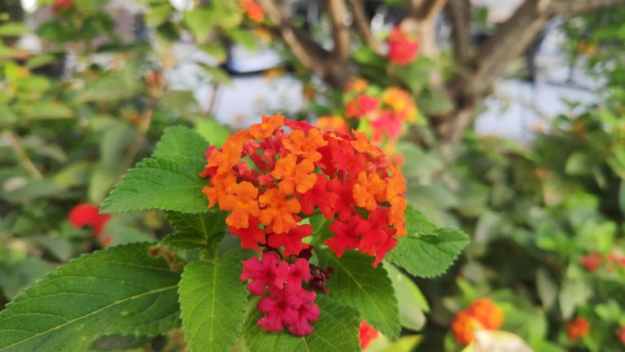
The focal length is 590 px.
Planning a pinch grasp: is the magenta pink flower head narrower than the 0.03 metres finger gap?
Yes

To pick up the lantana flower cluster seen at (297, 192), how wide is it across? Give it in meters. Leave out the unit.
0.043

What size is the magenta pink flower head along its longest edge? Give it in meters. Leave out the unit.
0.019

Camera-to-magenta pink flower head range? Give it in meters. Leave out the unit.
0.125

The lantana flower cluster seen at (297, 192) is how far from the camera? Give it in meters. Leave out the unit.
0.124

